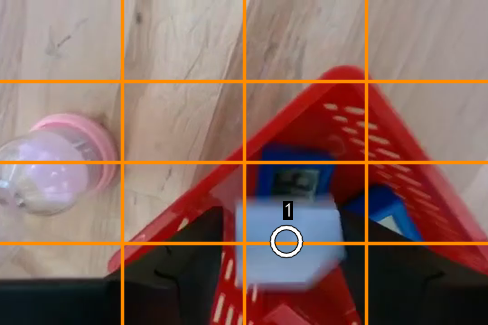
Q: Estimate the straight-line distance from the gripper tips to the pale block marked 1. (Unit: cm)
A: 2.0 cm.
